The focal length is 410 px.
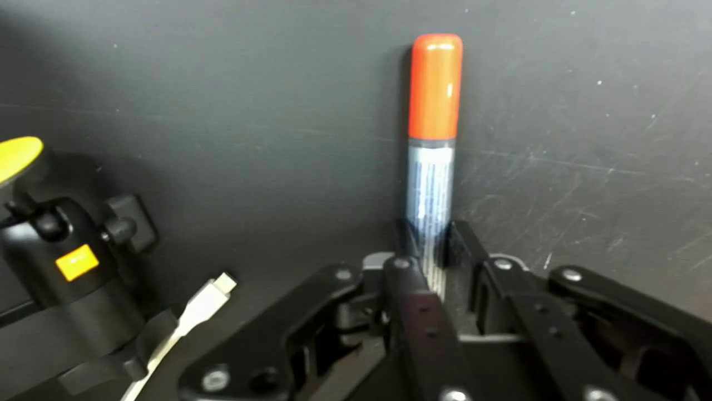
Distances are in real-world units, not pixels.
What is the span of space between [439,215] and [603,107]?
0.082 metres

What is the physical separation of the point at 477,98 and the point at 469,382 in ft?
0.395

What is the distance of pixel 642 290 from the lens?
19.9cm

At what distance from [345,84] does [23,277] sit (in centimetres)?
13.1

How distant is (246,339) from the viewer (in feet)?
0.305

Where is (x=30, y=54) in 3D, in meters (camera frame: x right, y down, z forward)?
(-0.119, -0.054, 0.149)

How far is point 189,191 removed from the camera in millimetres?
169

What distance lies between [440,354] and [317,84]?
113 millimetres

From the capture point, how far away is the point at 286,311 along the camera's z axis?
10.3cm

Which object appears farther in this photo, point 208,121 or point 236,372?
point 208,121

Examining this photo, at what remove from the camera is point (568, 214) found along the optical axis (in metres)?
0.183

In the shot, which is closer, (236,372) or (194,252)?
(236,372)

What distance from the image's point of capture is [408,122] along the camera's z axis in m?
0.165

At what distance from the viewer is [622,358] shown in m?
0.108

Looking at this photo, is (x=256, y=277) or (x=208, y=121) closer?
(x=208, y=121)

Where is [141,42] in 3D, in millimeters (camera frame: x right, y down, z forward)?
(-79, -59, 149)

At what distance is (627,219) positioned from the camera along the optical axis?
186mm
